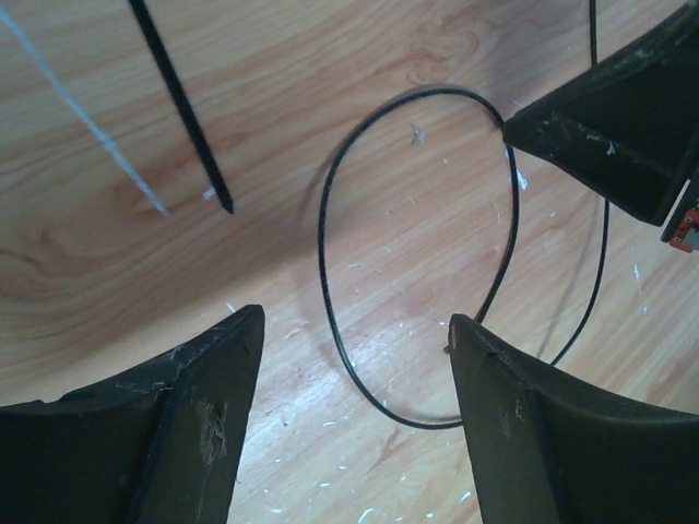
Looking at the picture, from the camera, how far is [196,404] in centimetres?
8.9

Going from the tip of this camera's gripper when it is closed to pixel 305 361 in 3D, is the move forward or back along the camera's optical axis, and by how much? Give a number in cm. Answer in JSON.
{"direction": "forward", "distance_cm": 3.6}

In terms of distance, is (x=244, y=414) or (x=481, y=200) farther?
(x=481, y=200)

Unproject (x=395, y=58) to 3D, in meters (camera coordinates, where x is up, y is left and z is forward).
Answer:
(0.090, -0.017, 0.185)

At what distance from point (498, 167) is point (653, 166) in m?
0.08

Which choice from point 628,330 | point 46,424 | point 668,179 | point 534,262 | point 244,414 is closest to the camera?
point 46,424

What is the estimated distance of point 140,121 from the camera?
0.469 ft

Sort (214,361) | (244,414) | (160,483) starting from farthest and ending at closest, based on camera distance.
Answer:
(244,414) > (214,361) > (160,483)

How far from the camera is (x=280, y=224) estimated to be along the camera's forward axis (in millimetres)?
171

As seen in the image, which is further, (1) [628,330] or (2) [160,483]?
(1) [628,330]

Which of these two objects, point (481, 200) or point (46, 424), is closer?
point (46, 424)

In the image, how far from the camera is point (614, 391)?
30.6cm

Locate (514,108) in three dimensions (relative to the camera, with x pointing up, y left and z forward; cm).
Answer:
(8.2, -8.3, 22.1)

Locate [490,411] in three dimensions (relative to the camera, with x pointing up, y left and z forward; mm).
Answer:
(-34, -31, 99)

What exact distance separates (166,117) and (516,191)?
174 millimetres

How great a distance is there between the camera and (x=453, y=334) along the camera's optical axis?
0.453 ft

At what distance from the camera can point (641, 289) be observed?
304 millimetres

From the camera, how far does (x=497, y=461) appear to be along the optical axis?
0.09 metres

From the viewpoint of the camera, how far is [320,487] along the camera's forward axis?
19.9 cm

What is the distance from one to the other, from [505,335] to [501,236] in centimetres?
5.7

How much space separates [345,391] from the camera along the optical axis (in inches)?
7.76

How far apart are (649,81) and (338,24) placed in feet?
0.38

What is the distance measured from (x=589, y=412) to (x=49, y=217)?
15.6 centimetres

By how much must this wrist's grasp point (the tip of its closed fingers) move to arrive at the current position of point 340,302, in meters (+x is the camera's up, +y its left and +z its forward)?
(0.002, 0.006, 0.040)

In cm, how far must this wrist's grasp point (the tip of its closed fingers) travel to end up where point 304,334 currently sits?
4.2

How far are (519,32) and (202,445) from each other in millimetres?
232

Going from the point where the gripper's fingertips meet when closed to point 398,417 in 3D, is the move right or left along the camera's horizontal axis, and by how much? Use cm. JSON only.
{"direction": "right", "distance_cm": 2.1}
